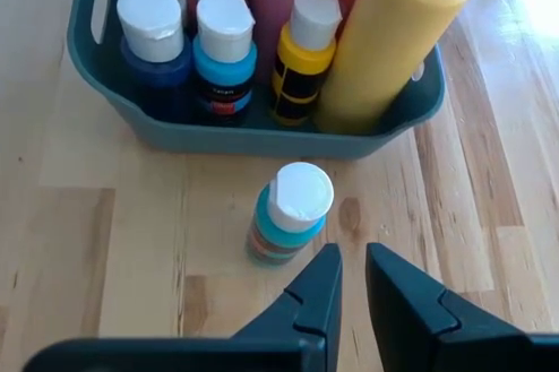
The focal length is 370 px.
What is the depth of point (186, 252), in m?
0.23
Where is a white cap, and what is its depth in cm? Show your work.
Pixel: (149, 8)
Endpoints: (123, 28), (182, 22)
Apparent span = √((182 - 123)² + (28 - 22)²) = 59 px
True span ≈ 2.5 cm
Distance from the camera = focal length × true span / apparent span = 370 × 2.5 / 59 = 15.7 cm
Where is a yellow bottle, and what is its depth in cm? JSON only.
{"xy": [401, 18], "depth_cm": 16.8}
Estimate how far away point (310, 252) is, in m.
0.25
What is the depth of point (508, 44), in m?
0.38
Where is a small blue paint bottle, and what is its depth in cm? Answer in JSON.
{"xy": [295, 199], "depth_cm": 15.3}
